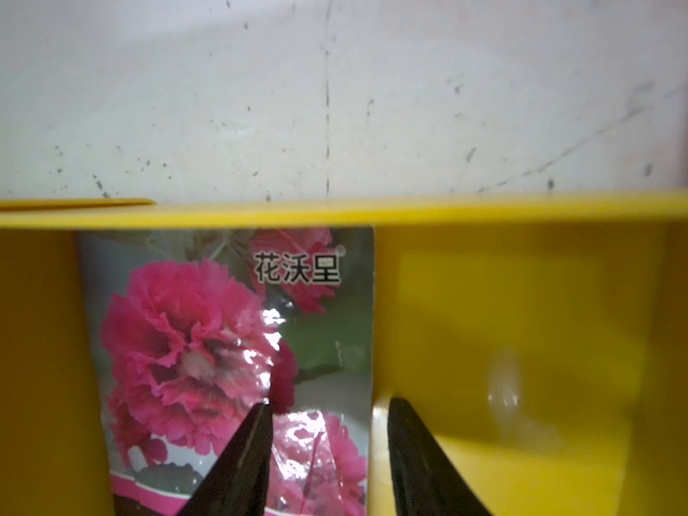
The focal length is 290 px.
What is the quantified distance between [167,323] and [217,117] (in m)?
0.072

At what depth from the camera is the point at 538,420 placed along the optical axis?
0.091 meters

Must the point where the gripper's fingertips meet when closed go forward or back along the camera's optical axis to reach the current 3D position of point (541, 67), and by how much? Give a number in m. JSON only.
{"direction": "back", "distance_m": 0.020}

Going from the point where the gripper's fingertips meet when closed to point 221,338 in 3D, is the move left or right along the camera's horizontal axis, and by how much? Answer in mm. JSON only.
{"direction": "left", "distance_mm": 38}

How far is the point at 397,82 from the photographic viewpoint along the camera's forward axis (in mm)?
84

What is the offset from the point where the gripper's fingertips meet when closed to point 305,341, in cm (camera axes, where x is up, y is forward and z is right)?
(2.3, 0.0, -0.8)

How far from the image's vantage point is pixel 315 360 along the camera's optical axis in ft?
0.317

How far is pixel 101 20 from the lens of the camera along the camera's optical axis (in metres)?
0.102

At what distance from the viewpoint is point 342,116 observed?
0.089 meters

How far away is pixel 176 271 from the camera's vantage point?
0.100 metres

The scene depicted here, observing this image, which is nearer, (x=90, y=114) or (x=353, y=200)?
(x=353, y=200)

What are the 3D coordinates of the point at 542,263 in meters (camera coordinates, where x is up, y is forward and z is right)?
(-0.001, 0.083, 0.054)

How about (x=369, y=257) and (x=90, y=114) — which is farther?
(x=90, y=114)

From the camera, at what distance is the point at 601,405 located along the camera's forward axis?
86 mm

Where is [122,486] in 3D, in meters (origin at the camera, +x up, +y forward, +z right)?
(-0.094, 0.123, -0.098)

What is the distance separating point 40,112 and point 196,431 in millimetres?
144

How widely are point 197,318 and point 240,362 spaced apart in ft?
0.071

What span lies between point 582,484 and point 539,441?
0.016m

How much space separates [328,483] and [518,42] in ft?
0.453

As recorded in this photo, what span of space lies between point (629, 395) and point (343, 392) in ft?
0.262

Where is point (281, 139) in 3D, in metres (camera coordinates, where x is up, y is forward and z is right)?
(0.037, 0.095, -0.021)

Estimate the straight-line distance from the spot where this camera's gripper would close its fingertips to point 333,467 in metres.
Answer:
0.020

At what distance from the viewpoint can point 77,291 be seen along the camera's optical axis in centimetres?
11.0

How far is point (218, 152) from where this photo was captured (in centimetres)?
10.1
